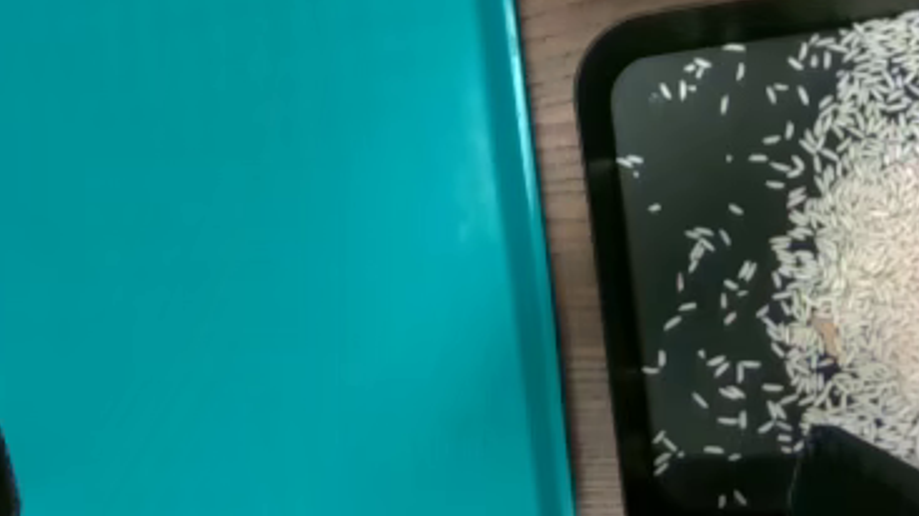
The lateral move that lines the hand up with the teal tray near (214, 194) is 81 mm to the left.
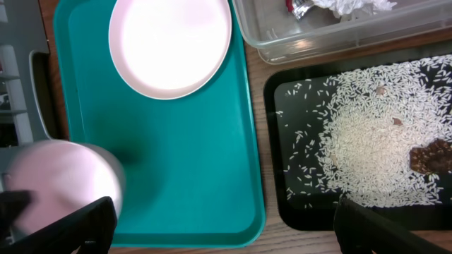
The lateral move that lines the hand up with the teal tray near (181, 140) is 65 mm to the left.
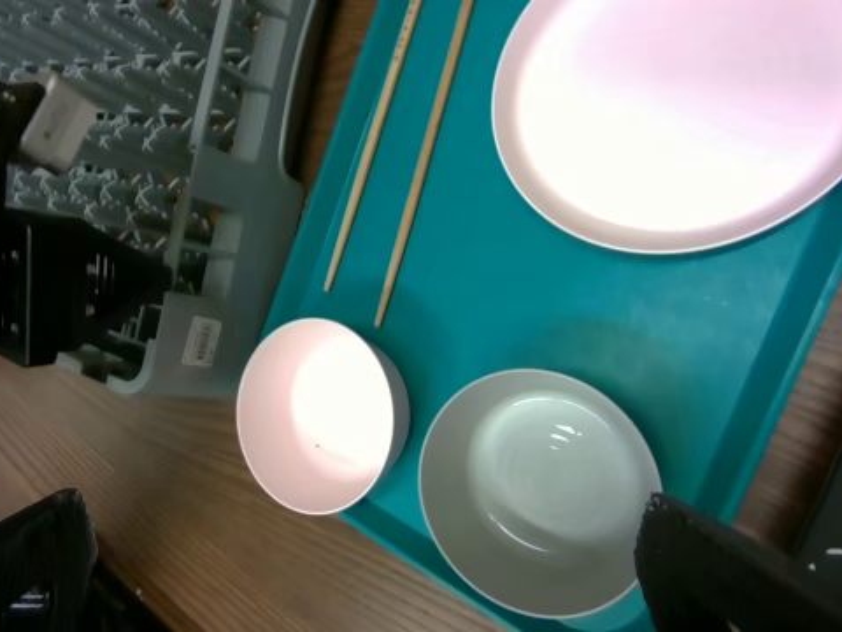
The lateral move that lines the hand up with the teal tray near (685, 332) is 168 mm to the right.
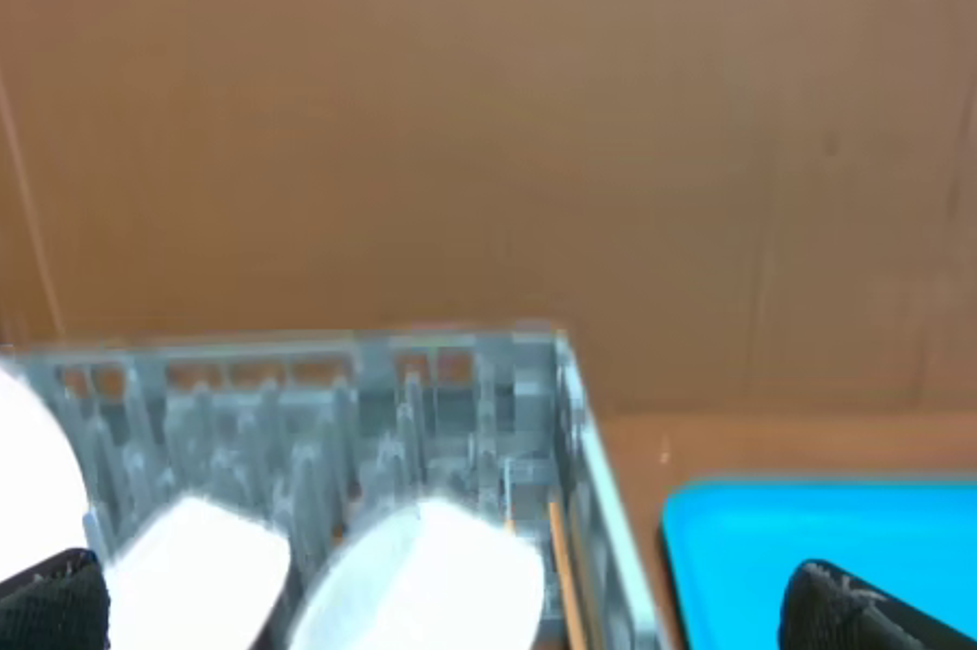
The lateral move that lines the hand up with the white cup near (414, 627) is 12 mm to the left.
